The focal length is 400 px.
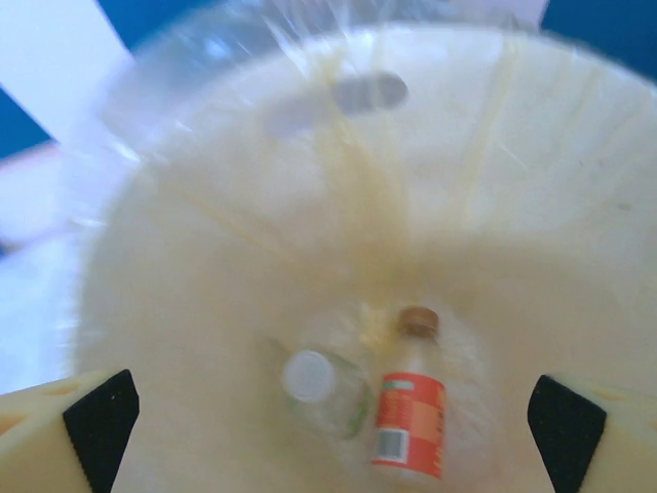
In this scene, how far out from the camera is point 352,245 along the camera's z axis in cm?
33.9

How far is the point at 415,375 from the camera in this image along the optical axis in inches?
13.98

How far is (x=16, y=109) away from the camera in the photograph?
16.38 inches

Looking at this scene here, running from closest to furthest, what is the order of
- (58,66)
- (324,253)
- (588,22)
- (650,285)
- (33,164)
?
(650,285) < (588,22) < (324,253) < (58,66) < (33,164)

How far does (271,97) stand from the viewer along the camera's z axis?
22.0cm

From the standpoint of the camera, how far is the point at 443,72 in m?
0.219

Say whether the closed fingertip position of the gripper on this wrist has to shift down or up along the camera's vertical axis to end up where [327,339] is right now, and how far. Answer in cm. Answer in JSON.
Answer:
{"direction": "down", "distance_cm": 6.4}

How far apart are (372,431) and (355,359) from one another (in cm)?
6.8

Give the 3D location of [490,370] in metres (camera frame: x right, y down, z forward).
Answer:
(0.159, 0.120, 0.389)

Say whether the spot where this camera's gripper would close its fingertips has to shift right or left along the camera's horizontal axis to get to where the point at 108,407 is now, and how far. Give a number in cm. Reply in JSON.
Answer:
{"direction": "left", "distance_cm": 4.7}

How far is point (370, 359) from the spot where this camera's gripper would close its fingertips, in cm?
32.8

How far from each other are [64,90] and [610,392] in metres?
0.514

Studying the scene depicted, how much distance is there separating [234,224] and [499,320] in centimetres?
25.4

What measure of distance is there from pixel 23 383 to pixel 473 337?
503 mm

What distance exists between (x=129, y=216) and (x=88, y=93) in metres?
0.326

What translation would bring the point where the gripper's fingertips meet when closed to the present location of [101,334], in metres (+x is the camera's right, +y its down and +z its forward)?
(-0.102, 0.006, 0.085)

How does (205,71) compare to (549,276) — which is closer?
(205,71)

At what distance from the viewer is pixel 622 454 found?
66 mm

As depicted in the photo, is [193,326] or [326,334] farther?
[326,334]

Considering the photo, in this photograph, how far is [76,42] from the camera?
0.390 meters

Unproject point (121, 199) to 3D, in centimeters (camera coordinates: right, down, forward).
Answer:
(-9.7, -2.2, 18.9)

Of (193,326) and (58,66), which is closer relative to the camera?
(193,326)

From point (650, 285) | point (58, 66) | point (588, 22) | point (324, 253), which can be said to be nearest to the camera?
point (650, 285)

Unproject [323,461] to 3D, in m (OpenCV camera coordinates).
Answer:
(-0.002, 0.198, 0.369)

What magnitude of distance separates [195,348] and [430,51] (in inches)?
8.67

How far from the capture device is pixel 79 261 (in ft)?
0.558

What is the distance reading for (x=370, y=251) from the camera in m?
0.351
